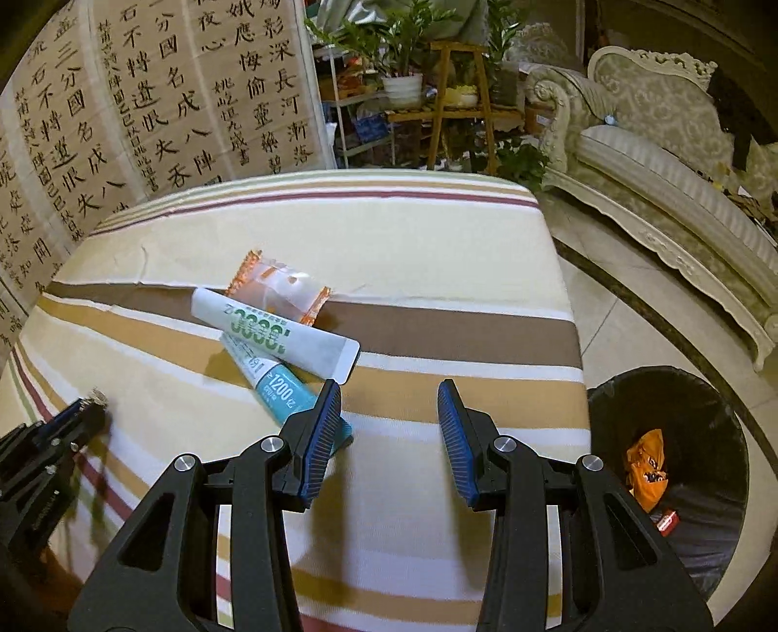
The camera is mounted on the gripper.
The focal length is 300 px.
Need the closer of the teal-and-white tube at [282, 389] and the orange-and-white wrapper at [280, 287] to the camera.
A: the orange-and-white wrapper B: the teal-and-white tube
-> B
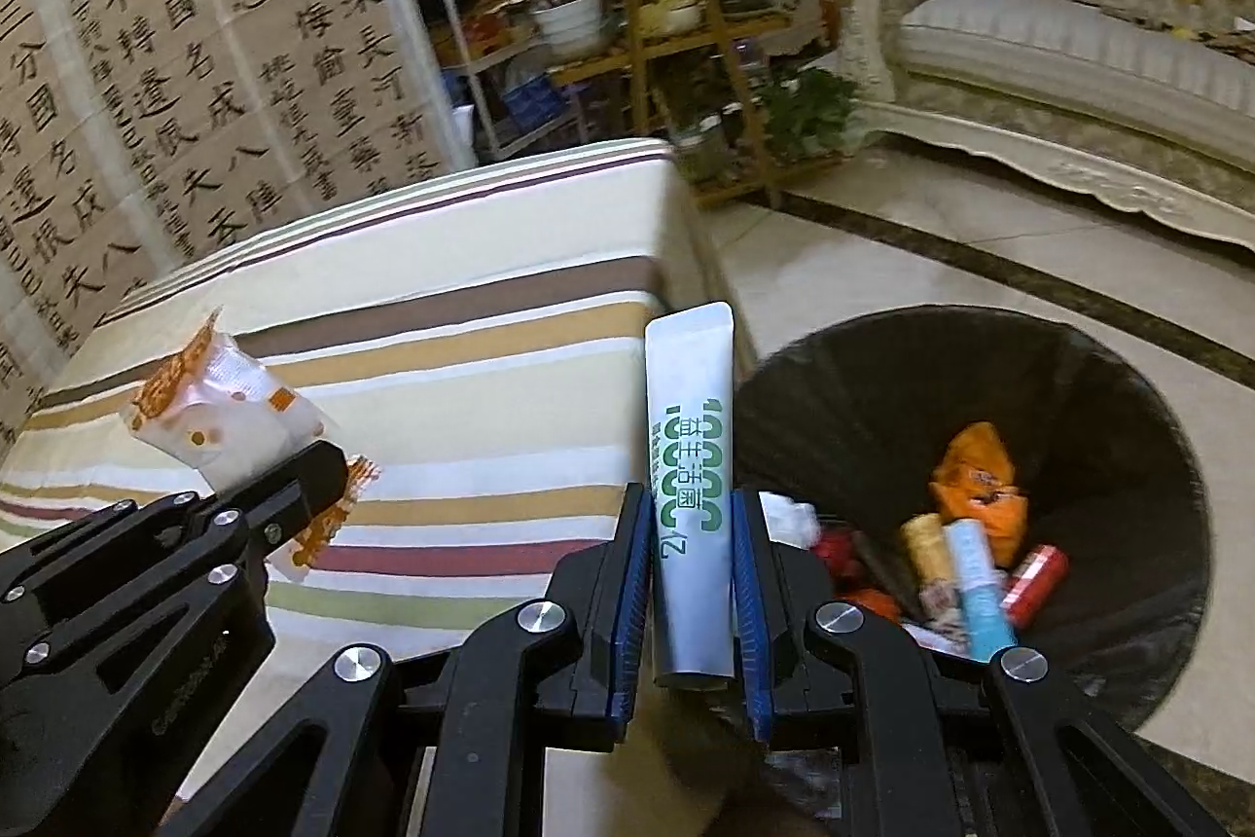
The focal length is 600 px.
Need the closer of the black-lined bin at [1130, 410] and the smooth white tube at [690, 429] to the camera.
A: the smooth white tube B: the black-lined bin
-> A
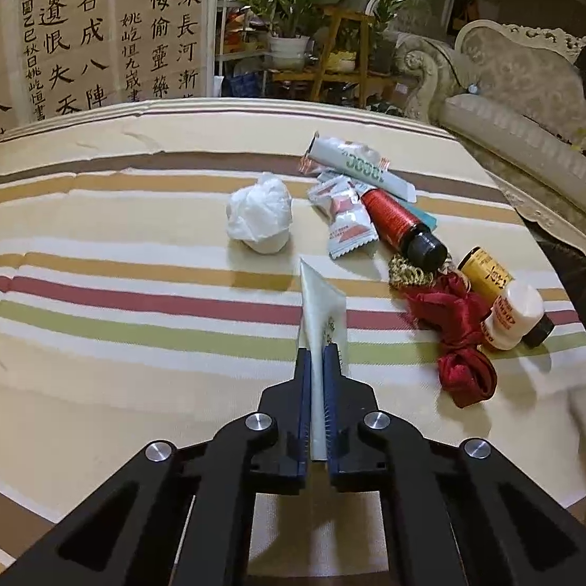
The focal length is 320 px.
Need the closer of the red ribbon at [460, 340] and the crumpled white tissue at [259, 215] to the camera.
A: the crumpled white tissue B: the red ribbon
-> B
